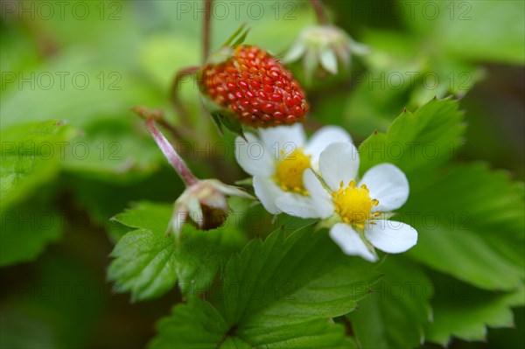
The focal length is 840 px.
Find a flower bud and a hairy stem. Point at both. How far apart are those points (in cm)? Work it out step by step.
Flower bud: pixel (324, 50), depth: about 14.6 cm
Hairy stem: pixel (164, 143), depth: about 11.7 cm
Gap across the image: about 3.0 cm
Depth gap = 14.6 - 11.7 = 2.9 cm
Straight-line distance = sqrt(gap across the image^2 + depth gap^2) = sqrt(3.0^2 + 2.9^2) = 4.2 cm
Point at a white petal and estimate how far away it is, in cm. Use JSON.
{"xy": [390, 235], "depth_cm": 11.3}
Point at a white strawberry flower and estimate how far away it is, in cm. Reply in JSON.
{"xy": [357, 204], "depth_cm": 11.4}
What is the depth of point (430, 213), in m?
0.134
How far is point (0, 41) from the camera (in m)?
0.181
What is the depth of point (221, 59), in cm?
12.0
